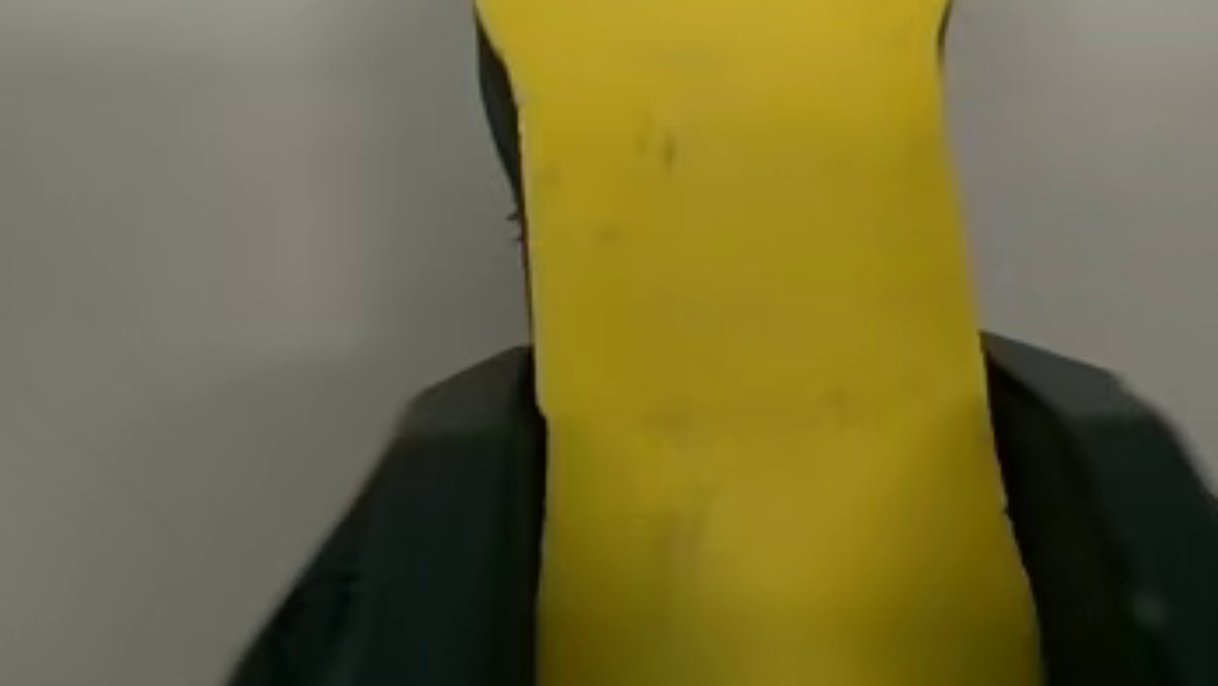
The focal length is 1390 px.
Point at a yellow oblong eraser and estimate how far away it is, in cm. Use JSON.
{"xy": [782, 586], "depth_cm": 7.9}
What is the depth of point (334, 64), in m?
0.117
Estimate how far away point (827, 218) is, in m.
0.090
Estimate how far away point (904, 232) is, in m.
0.091
